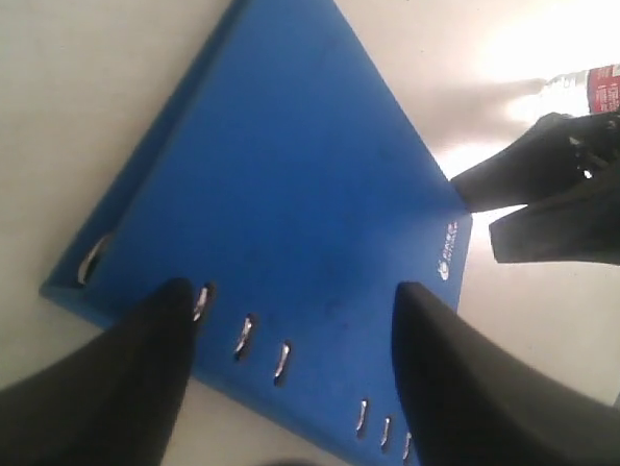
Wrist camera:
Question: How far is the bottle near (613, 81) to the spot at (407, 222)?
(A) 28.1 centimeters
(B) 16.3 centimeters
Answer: (A) 28.1 centimeters

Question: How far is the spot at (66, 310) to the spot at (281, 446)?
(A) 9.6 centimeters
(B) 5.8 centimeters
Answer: (A) 9.6 centimeters

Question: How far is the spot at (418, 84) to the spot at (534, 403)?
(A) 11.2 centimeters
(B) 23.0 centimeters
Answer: (B) 23.0 centimeters

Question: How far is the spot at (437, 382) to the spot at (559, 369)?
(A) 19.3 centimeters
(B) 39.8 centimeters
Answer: (B) 39.8 centimeters

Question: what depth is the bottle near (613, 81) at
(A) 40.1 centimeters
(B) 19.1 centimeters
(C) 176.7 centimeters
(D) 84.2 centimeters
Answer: (A) 40.1 centimeters

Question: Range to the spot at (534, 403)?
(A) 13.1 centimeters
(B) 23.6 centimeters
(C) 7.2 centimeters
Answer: (C) 7.2 centimeters

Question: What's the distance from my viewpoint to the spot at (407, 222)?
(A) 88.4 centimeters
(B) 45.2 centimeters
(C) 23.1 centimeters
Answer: (C) 23.1 centimeters

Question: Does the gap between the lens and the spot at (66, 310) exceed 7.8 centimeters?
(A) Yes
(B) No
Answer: (A) Yes

